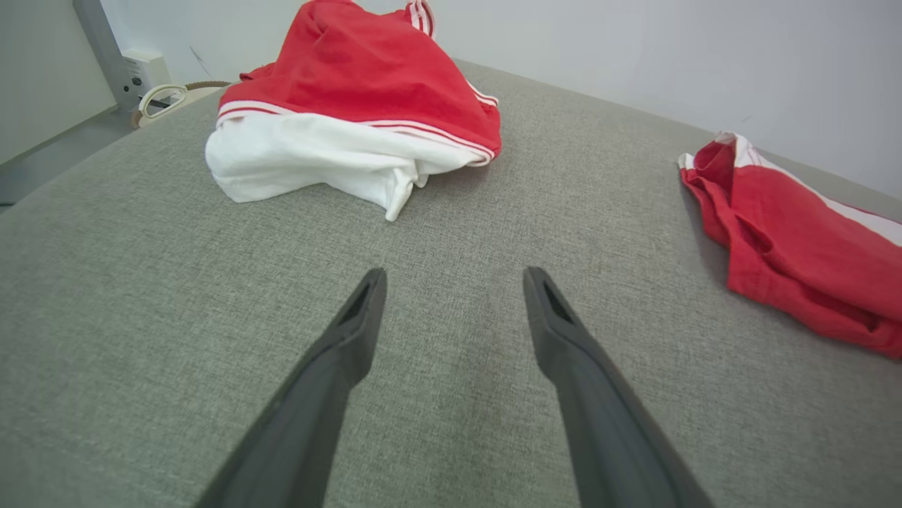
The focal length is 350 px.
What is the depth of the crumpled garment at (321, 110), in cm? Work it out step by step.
Actual size ≈ 16.1 cm
Endpoints: (218, 110), (498, 110)
Size in the image = 498 - 218 = 280 px
Distance = focal length · actual size / size in the image = 350 · 16.1 / 280 = 20.1 cm
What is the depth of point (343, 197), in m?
0.19
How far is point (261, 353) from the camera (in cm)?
13.7
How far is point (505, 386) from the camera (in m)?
0.14
